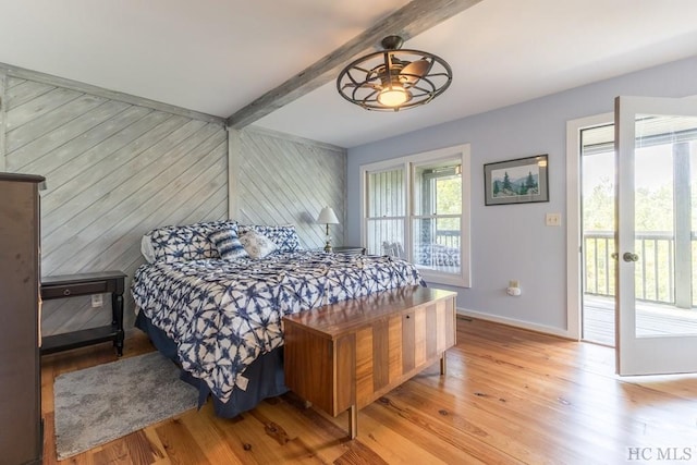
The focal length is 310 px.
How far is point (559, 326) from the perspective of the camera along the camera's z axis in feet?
9.94

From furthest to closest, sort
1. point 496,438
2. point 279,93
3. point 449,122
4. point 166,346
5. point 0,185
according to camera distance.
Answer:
point 449,122 → point 279,93 → point 166,346 → point 496,438 → point 0,185

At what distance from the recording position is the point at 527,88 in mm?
2955

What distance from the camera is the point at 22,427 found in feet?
4.23

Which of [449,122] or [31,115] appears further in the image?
[449,122]

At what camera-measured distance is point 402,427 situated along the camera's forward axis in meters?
1.68

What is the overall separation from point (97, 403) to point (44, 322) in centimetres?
138

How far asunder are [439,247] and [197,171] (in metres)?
3.11

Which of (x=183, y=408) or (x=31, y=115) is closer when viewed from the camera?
(x=183, y=408)

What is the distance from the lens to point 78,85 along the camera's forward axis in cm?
279

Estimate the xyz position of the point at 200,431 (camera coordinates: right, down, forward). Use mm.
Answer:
(-778, 1051, 1648)

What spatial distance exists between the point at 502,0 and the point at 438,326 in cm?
204

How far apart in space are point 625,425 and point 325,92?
3.23m

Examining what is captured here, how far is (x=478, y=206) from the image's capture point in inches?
144

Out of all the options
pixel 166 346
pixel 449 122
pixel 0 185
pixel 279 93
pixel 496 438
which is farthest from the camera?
pixel 449 122

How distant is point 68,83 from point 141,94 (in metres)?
0.54

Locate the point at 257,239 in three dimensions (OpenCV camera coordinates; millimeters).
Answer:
(-941, 68, 3236)

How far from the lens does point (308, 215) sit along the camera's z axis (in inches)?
185

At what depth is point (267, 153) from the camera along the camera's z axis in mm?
4203

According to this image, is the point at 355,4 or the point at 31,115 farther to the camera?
the point at 31,115

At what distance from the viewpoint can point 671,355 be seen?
86.0 inches

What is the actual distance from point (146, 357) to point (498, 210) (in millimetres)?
3681

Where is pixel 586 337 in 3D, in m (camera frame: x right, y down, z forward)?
(2.27, 1.00, 2.98)
